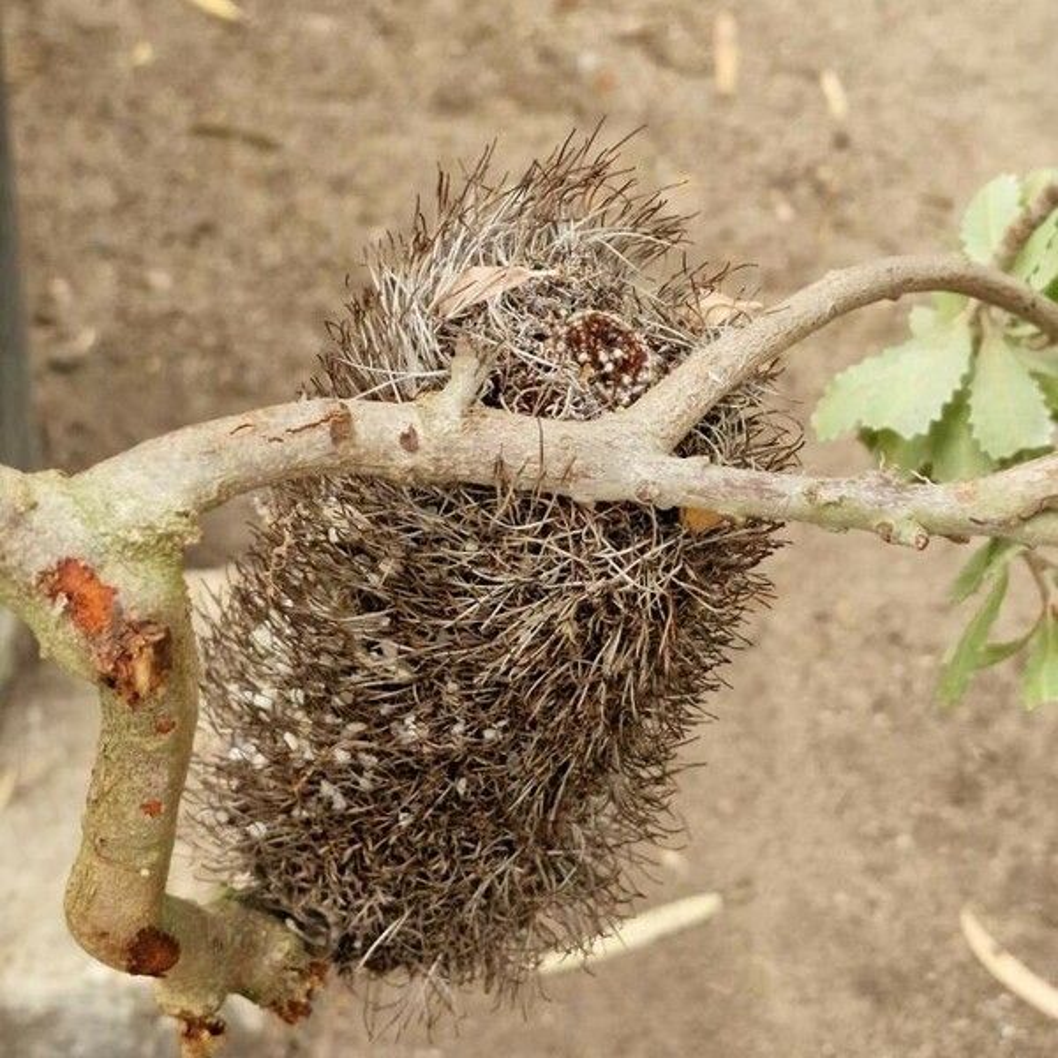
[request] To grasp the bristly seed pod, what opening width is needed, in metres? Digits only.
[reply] 0.082
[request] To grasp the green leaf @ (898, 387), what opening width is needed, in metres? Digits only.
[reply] 0.018
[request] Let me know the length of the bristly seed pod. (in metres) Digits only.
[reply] 0.146
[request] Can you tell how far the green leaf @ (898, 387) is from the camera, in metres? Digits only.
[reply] 0.460
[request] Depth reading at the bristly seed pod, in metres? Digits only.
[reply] 0.376
